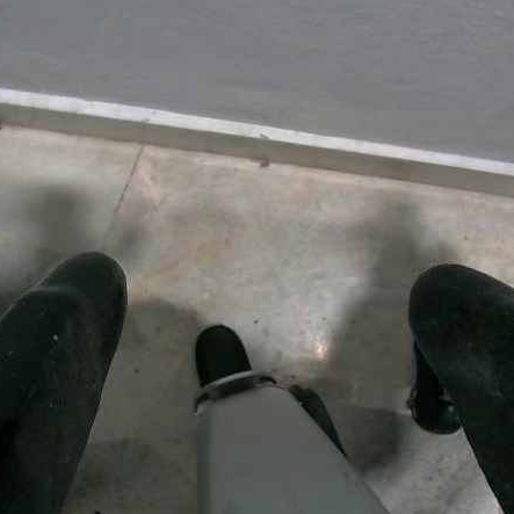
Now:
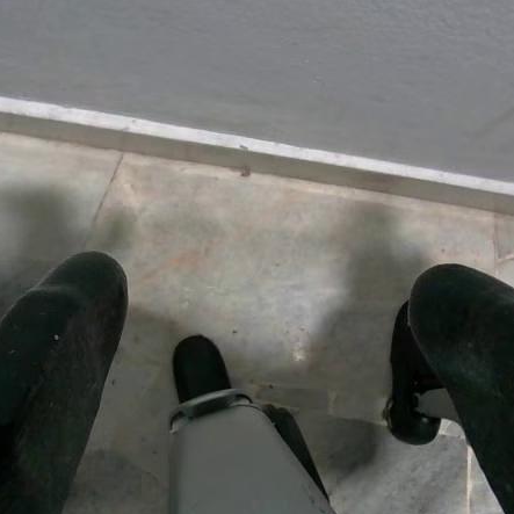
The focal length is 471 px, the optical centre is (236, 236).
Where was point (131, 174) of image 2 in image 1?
[151, 167]
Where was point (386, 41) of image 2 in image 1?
[409, 18]
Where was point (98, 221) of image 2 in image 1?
[119, 213]
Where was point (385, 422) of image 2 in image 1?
[410, 412]
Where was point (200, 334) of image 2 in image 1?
[221, 324]
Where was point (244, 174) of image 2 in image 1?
[263, 164]
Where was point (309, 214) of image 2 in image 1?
[329, 203]
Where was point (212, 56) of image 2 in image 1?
[233, 41]
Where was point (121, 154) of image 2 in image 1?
[141, 147]
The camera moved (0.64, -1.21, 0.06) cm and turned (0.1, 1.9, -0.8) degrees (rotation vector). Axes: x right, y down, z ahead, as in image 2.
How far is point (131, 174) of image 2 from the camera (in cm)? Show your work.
Same point in image 1: (151, 167)
Lens distortion: small
With the camera's turn undone = (151, 167) rotated by (-0.1, -1.9, 0.8) degrees = (136, 166)
Disparity in y = 166 - 174 = -8 px, too small to triangulate
Depth ≈ 64.5 cm
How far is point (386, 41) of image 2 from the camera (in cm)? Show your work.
Same point in image 1: (409, 18)
Lens distortion: small
With the camera's turn undone = (409, 18) rotated by (-0.1, -1.9, 0.8) degrees = (394, 24)
Disparity in y = 24 - 41 = -17 px
Pixels from centre = 24 - 236 = -212 px
Depth = (focal length * move down - pixels from centre * move ahead) / disparity = (471 * (-1.21) - (-212) * 0.06) / (-17) = (-569.91 - (-12.72)) / (-17) = -557.19 / (-17) = 32.8 cm
